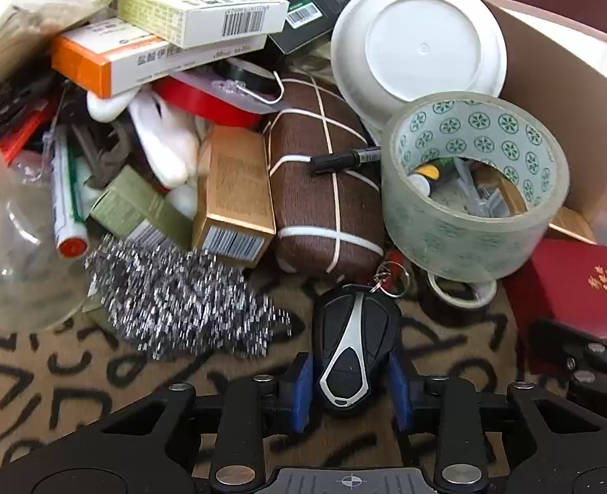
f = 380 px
Estimate the distance between the camera and the spot at x=135, y=317. Answer in inches. Round it. Digits only.
=> 6
Is the spot at x=347, y=135 less than 3.5 inches out from the lens?
=> no
I'd like to know which is nearer the camera: the spot at x=366, y=106 or the spot at x=105, y=427.
=> spot at x=105, y=427
Looking at this photo, what's the depth of the spot at x=425, y=329? Answer in inches. Round it. Digits only.
=> 7
